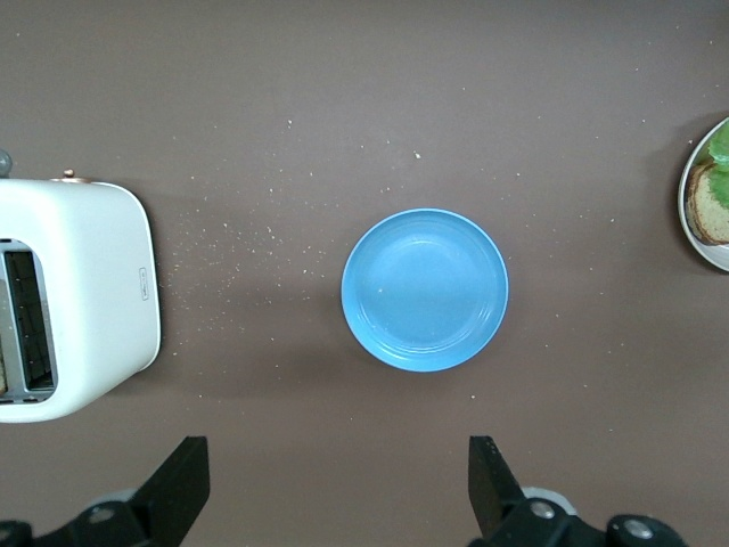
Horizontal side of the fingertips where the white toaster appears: left
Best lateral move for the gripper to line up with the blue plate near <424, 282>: right.
